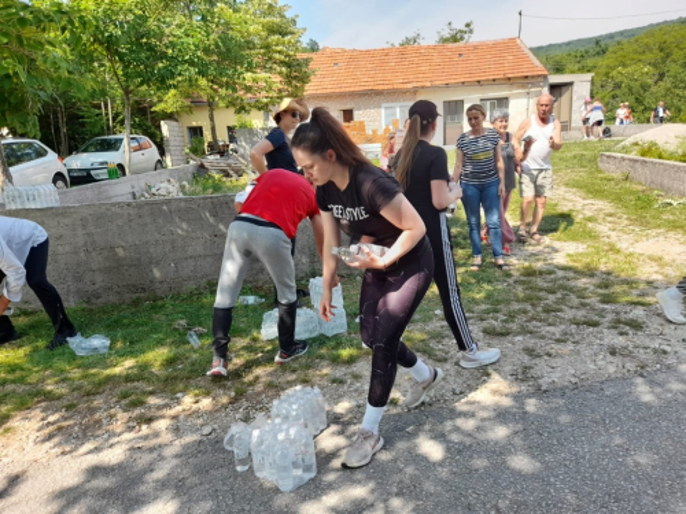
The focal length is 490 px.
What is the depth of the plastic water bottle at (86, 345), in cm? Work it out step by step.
Edge pixels: (67, 342), (110, 342)
Actual size ≈ 37.8 cm
Size in pixels = 110 - 67 = 43 px
Distance from the camera = focal length · actual size / size in pixels = 490 · 37.8 / 43 = 430.7 cm
